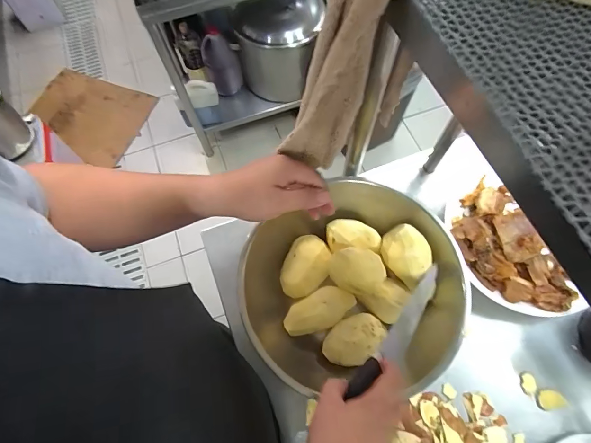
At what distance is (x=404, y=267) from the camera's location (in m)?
0.49

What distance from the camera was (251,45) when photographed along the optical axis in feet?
4.55

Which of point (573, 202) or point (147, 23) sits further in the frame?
point (147, 23)

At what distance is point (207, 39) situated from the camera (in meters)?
1.50

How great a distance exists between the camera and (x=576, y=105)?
21.2 cm

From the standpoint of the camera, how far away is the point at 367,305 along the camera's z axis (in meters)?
0.51

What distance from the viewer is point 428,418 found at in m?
0.49

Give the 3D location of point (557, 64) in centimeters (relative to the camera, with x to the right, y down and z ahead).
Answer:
(17.1, -10.3, 22.5)

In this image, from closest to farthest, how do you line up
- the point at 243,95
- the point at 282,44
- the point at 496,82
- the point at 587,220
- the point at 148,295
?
the point at 587,220 < the point at 496,82 < the point at 148,295 < the point at 282,44 < the point at 243,95

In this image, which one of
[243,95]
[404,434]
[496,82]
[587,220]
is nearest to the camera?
[587,220]

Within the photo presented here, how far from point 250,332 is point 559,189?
37.7 cm

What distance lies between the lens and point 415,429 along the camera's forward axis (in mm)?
479

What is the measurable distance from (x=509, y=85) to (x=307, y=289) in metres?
0.38

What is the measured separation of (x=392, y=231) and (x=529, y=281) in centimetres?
23.8

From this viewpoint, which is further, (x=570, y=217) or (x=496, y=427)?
(x=496, y=427)

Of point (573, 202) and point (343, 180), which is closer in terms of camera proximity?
point (573, 202)

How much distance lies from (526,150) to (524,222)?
1.434 feet

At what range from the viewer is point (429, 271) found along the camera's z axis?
496 mm

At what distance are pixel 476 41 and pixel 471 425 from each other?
0.51m

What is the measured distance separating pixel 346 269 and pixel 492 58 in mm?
309

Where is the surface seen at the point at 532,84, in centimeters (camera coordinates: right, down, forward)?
(15.1, -8.8, 22.0)

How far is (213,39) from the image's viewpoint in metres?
1.49

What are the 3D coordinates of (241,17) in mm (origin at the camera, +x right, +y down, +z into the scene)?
(-232, -873, 1473)
